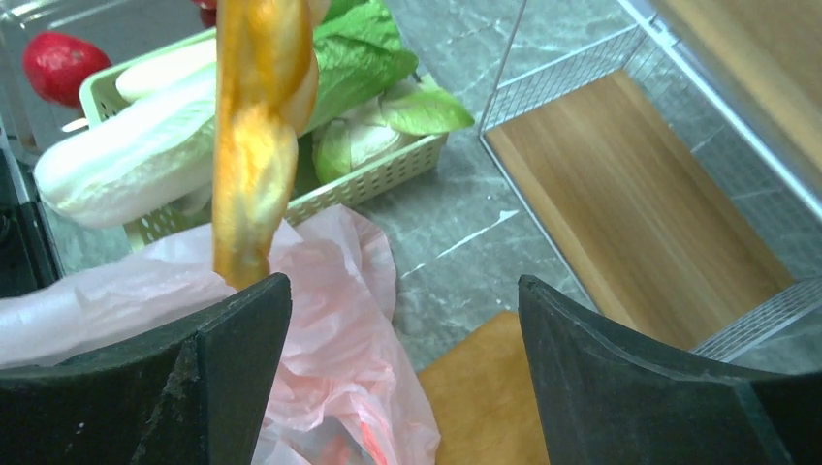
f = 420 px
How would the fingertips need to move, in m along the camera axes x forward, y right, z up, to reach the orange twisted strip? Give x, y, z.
(-0.029, -0.040, 0.048)

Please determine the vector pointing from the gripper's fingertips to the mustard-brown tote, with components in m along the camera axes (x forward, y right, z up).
(0.210, 0.059, -0.116)

